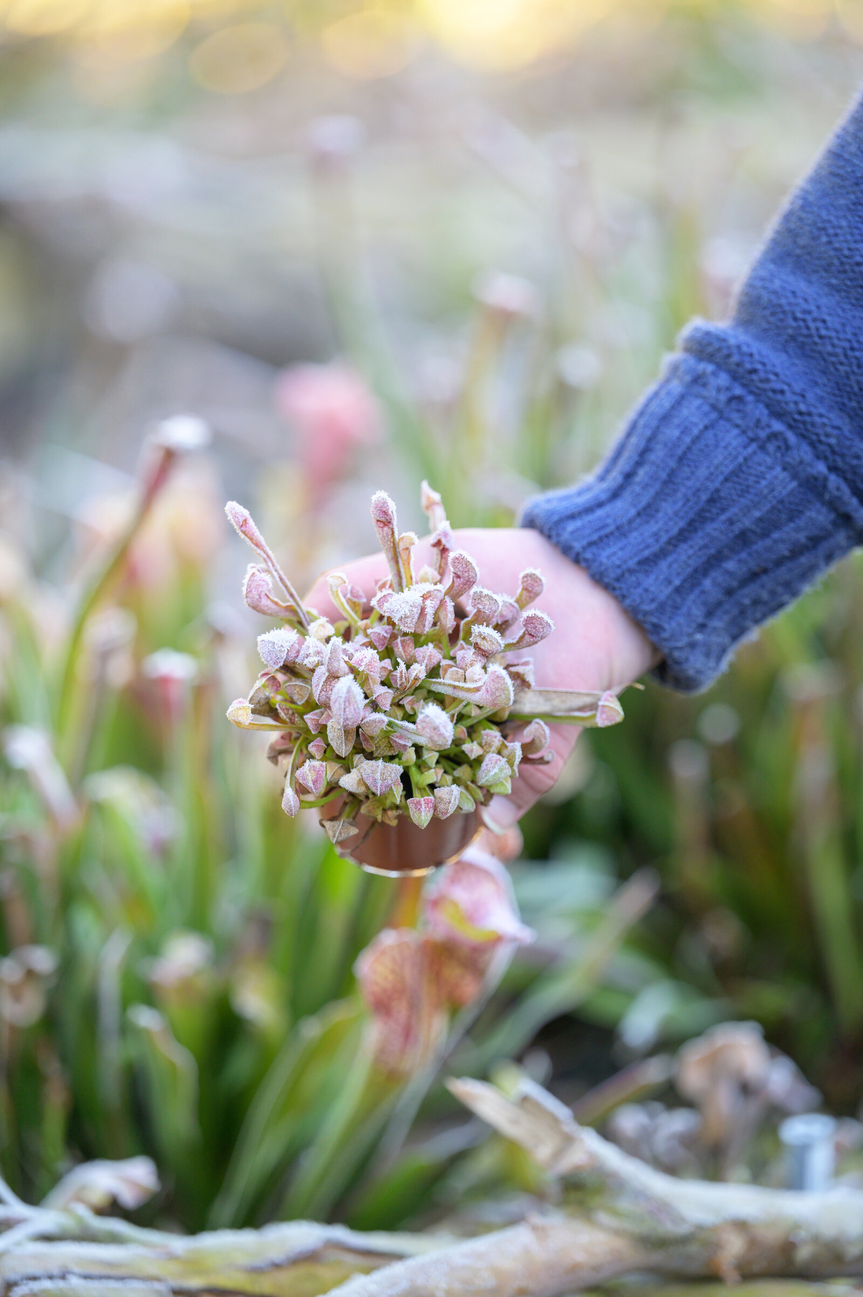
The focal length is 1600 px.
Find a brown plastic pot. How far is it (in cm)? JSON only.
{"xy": [405, 843], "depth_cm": 64.5}
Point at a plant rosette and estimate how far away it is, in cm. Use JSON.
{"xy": [401, 693], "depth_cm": 59.9}
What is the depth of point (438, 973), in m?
0.773
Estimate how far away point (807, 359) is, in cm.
69.6
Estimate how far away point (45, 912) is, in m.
0.880
